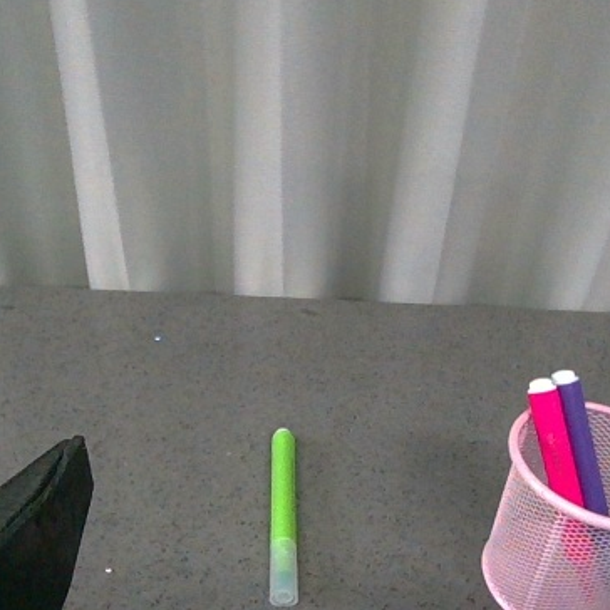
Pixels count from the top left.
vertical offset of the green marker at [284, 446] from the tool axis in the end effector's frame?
23.4 cm down
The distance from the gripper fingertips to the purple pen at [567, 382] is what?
approximately 25.5 cm
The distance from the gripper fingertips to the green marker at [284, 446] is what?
approximately 36.7 cm
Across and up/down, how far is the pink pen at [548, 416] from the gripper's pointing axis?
11.5 cm right / 13.0 cm down
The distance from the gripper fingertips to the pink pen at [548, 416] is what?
approximately 25.1 cm
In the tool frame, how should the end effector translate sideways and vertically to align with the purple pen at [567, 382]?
12.5 cm right / 11.7 cm down
